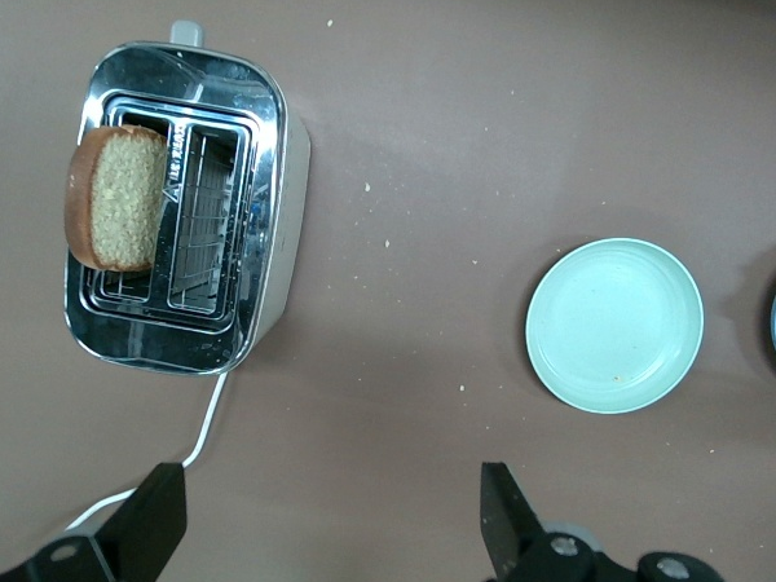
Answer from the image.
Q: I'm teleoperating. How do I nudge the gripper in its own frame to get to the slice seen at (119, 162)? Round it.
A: left 0.16 meters, then up 0.13 meters, then forward 0.20 meters
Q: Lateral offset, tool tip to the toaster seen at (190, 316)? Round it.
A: left 0.13 meters
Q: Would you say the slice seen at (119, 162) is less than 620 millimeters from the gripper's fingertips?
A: yes
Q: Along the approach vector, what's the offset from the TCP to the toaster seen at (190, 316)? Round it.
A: around 0.22 meters
